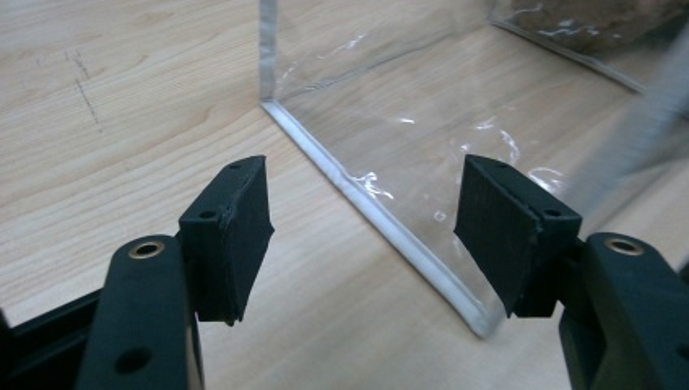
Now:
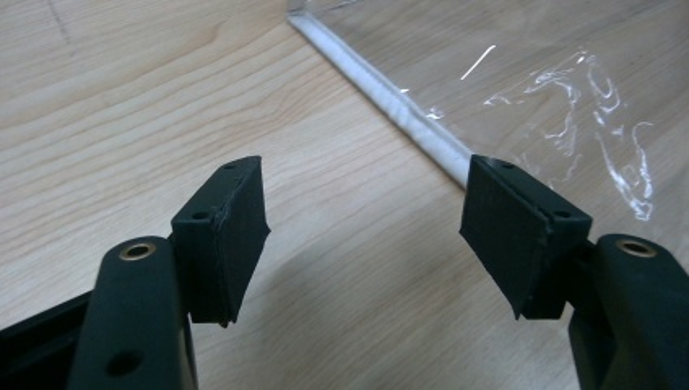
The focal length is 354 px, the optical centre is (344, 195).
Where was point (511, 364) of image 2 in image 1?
[393, 338]
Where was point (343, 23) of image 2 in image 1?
[300, 108]
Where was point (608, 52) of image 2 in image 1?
[485, 129]
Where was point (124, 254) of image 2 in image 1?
on the gripper
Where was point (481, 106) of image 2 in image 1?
[393, 169]
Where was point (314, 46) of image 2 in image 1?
[278, 125]
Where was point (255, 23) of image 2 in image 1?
[237, 107]
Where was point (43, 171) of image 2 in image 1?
[82, 218]
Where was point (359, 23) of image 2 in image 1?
[313, 107]
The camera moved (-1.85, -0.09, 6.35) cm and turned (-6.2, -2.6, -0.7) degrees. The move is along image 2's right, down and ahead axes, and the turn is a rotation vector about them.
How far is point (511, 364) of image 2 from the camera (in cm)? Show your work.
Match in image 1: (393, 338)
Lens distortion: small
With the camera's turn undone = (393, 338) rotated by (6.2, 2.6, 0.7) degrees = (406, 297)
Disparity in x = 406 - 511 = -105 px
Pixels from centre = 406 - 344 = 62 px
Depth = (focal length * move right - pixels from centre * move ahead) / disparity = (354 * (-1.85) - 62 * 6.35) / (-105) = (-654.9 - 393.7) / (-105) = -1048.6 / (-105) = 10.0 cm
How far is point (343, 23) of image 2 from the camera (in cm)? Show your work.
Match in image 1: (300, 108)
Lens distortion: small
With the camera's turn undone = (300, 108) rotated by (6.2, 2.6, 0.7) degrees = (316, 66)
Disparity in y = 66 - 23 = 43 px
Pixels from centre = 66 - 195 = -129 px
Depth = (focal length * move down - pixels from centre * move ahead) / disparity = (354 * (-0.09) - (-129) * 6.35) / 43 = (-31.86 - (-819.15)) / 43 = 787.29 / 43 = 18.3 cm
